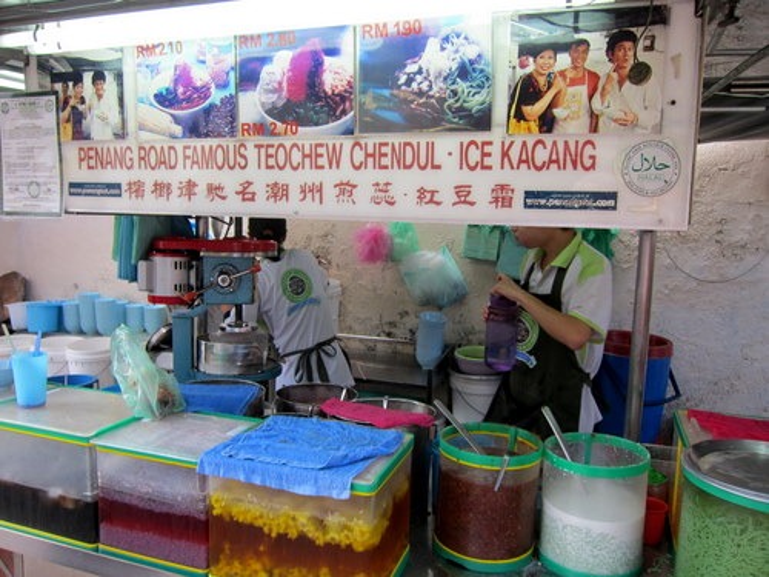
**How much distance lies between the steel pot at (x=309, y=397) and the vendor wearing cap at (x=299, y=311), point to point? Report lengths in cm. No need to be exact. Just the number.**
134

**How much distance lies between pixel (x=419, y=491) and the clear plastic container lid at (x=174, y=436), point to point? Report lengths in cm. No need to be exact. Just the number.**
56

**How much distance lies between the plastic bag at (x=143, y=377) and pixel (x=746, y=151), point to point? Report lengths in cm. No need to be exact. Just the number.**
291

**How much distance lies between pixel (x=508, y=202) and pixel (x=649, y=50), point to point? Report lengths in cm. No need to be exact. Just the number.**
42

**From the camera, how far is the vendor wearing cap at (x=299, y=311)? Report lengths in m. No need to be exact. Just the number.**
3.49

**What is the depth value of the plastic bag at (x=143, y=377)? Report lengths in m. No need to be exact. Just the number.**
1.93

